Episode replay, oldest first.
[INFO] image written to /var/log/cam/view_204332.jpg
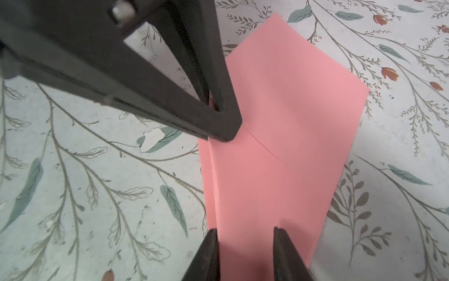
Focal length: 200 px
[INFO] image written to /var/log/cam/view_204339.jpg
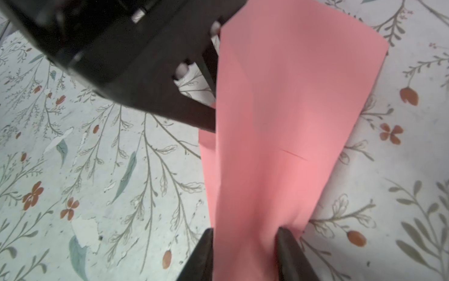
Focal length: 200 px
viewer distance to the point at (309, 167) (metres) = 0.108
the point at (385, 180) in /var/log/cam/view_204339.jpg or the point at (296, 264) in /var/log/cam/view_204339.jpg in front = point at (296, 264) in /var/log/cam/view_204339.jpg
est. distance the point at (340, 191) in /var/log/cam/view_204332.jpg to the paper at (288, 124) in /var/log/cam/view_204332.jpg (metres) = 0.050
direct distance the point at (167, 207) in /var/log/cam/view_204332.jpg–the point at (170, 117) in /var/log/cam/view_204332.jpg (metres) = 0.061
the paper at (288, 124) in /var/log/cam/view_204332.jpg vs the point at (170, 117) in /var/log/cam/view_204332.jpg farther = paper at (288, 124) in /var/log/cam/view_204332.jpg
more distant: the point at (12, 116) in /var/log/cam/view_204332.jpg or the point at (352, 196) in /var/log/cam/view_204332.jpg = point at (12, 116) in /var/log/cam/view_204332.jpg
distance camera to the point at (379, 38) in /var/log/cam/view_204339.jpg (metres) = 0.123
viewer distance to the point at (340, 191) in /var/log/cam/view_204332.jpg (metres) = 0.121
